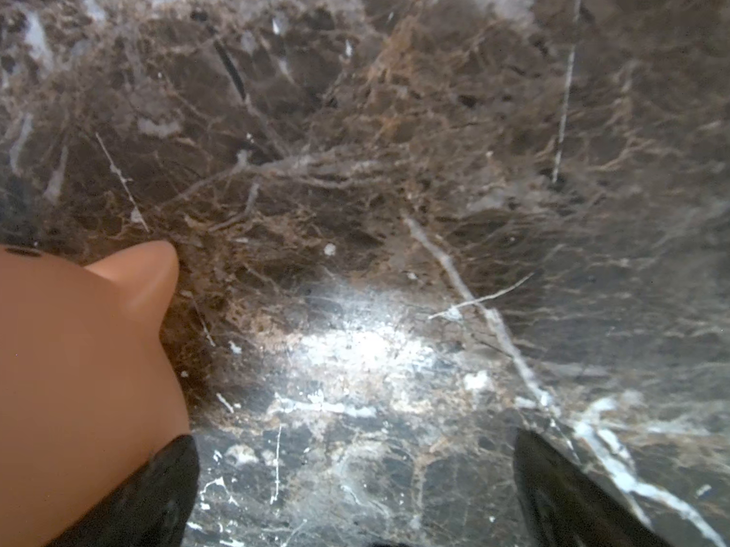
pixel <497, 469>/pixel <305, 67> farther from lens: Pixel <497, 469>
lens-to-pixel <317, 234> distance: 4.3 inches
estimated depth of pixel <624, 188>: 3.6 inches
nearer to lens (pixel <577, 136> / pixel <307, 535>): Pixel <577, 136>
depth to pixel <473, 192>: 3.9 inches
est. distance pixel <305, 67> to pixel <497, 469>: 5.9 inches
